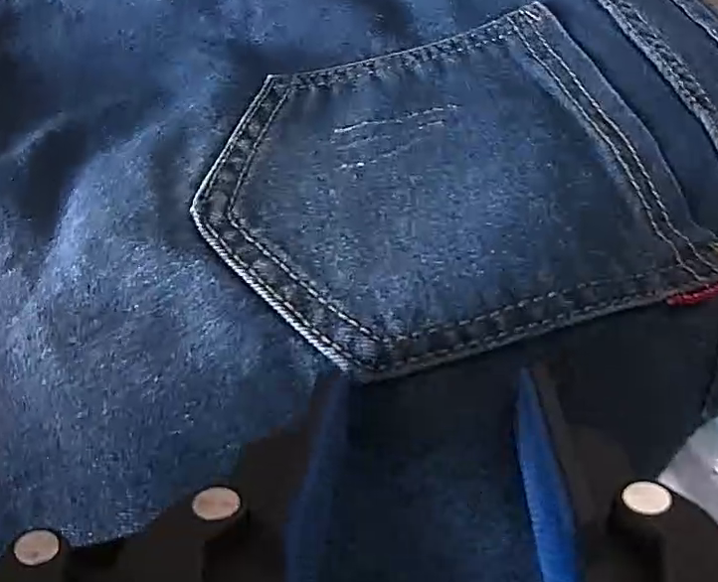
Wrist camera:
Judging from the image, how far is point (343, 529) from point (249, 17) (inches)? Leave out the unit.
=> 7.0
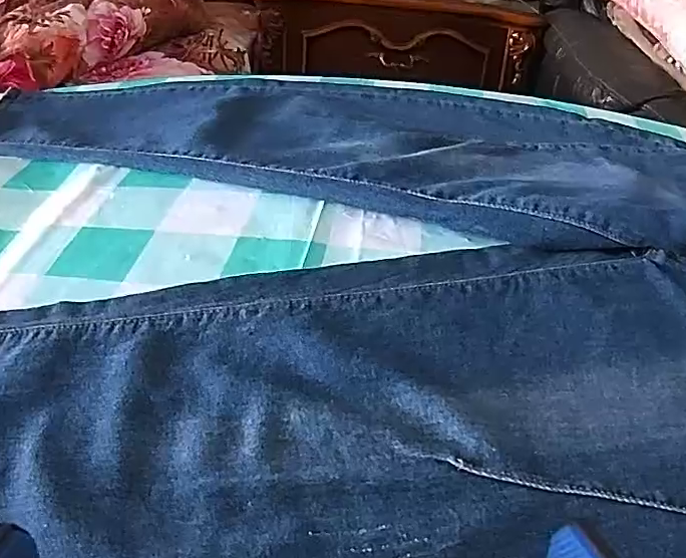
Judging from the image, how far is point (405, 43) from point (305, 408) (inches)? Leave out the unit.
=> 41.1
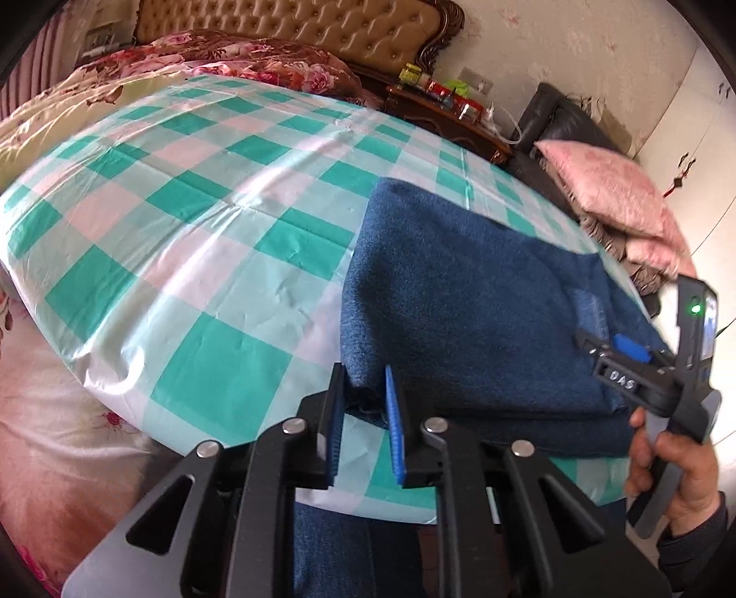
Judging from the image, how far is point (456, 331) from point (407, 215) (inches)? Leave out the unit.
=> 4.0
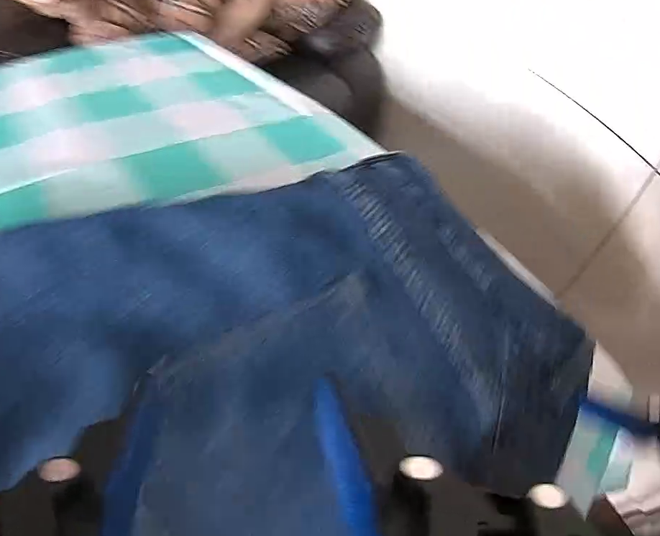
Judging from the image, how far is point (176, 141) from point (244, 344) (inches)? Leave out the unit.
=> 7.3
